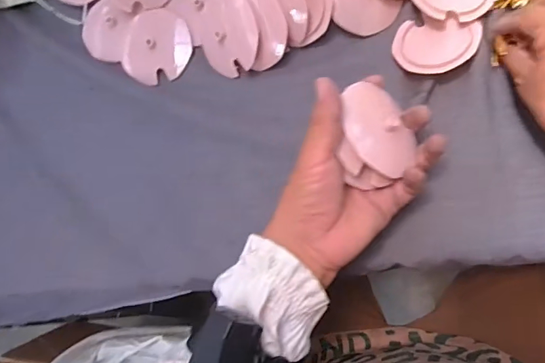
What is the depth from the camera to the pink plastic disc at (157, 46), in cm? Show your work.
Edge pixels: (156, 8), (156, 85)
Physical size parallel to the image plane ≈ 7.8 cm
Size in the image = 85 - 8 = 77 px
Focal length ≈ 450 px
Depth = focal length × physical size / size in the image = 450 × 7.8 / 77 = 45.6 cm
